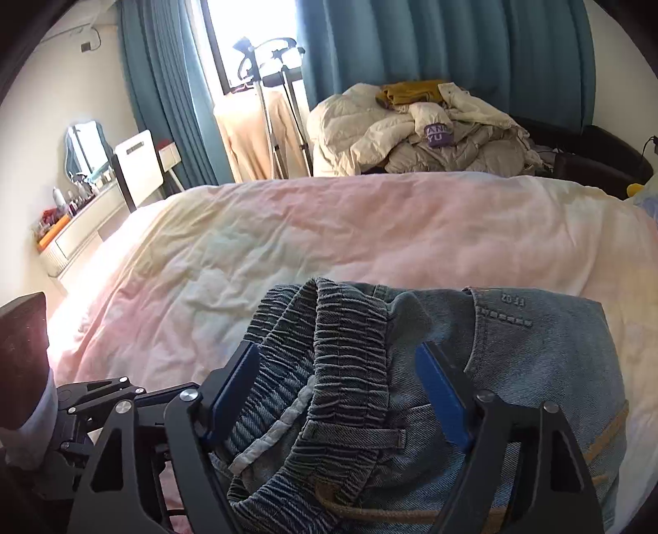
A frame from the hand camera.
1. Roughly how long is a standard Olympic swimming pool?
50 metres
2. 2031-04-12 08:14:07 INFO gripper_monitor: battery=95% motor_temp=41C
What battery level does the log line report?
95%
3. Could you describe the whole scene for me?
This is a bright bedroom seen over a bed with a pastel, mostly pink cover, where a pair of blue denim bottoms with a gathered elastic waist lies between black gripper jaws with blue pads. Behind the bed are a pile of cream puffy clothing, a stand by the window and long blue curtains. A white dressing table with a mirror and a chair sits on the left.
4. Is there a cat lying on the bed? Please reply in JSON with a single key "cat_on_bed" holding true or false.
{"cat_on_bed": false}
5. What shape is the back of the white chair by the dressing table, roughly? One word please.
Rectangular
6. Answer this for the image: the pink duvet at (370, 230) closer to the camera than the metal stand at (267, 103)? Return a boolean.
True
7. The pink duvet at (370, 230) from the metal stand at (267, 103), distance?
Roughly 1143 millimeters
